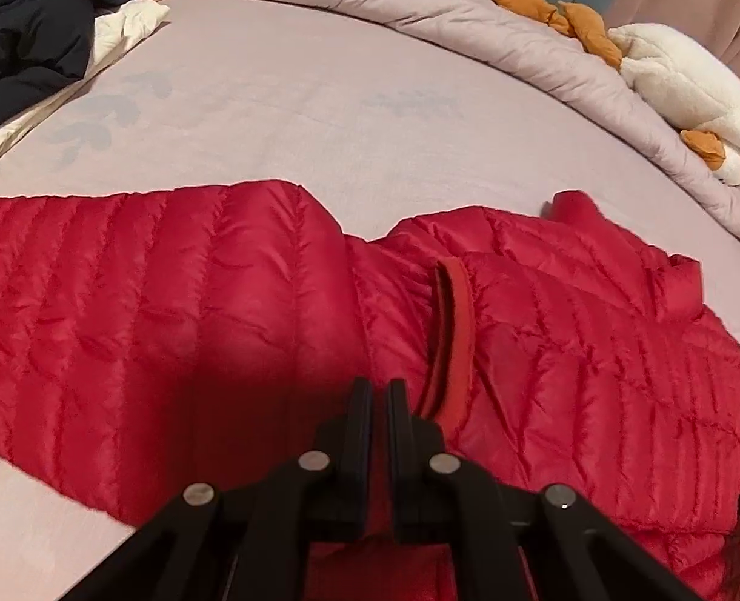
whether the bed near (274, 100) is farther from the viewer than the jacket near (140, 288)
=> Yep.
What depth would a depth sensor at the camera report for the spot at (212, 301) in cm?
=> 13.1 centimeters.
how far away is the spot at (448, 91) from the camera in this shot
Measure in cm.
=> 35.9 centimeters.
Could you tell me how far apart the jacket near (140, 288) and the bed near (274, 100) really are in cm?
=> 21.6 centimeters.
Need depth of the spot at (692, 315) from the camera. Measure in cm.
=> 23.9 centimeters.
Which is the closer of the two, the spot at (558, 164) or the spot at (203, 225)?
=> The spot at (203, 225).
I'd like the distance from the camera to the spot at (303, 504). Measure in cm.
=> 6.4 centimeters.
